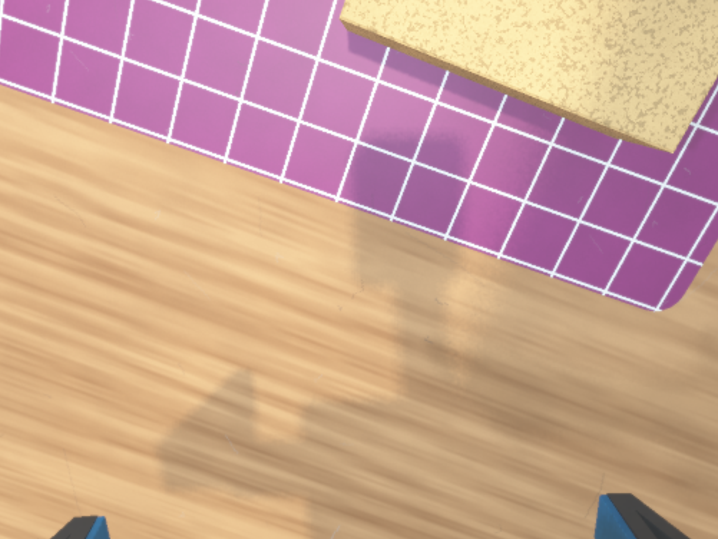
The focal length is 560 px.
Of point x=552, y=6 and point x=317, y=146, is the latter farther from the camera? Answer: yes
From where this photo was taken, how far away is point x=659, y=377? No need to be exact. Answer: I'd estimate 0.26 m.
Depth reading at point x=294, y=318? No need to be exact. Answer: About 0.25 m from the camera.
Tell me the distance between the camera and point x=616, y=456. No need to be exact. Answer: Roughly 0.27 m.
Please estimate how far point x=25, y=224 lies from point x=659, y=377. No need to be exact. Answer: Somewhere around 0.29 m.
What depth does the camera see point x=25, y=224 at? No need to be exact. Answer: I'd estimate 0.24 m.
How far does point x=317, y=146 sit from point x=552, y=6? No need to be exact. Answer: Around 0.10 m, point to point.
